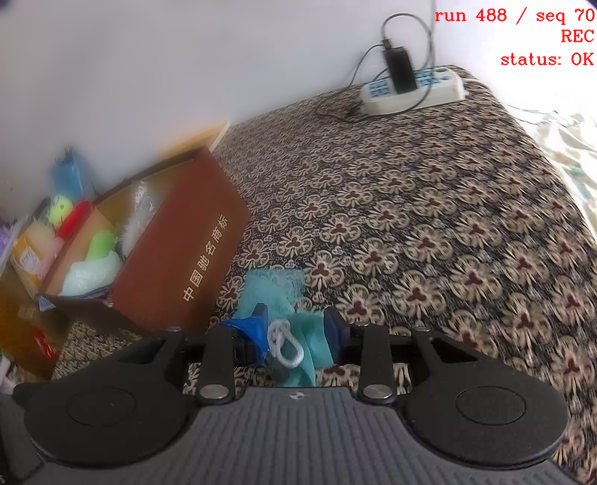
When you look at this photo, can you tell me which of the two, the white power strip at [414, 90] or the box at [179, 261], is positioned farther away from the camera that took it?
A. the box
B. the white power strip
B. the white power strip
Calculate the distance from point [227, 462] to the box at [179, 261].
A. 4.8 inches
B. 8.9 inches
B. 8.9 inches
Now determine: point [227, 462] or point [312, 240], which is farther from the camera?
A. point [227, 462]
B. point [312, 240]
B. point [312, 240]
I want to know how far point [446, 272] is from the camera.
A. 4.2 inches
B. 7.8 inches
B. 7.8 inches
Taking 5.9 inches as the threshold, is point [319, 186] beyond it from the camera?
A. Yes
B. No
A. Yes
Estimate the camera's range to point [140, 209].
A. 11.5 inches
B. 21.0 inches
A. 11.5 inches
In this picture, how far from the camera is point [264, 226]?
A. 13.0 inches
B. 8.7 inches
A. 13.0 inches
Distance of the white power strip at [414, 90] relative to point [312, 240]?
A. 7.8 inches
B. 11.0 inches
B. 11.0 inches
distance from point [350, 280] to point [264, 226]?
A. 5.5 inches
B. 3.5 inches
A. 5.5 inches
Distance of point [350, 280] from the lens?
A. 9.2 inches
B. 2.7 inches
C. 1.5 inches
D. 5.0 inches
A. 9.2 inches
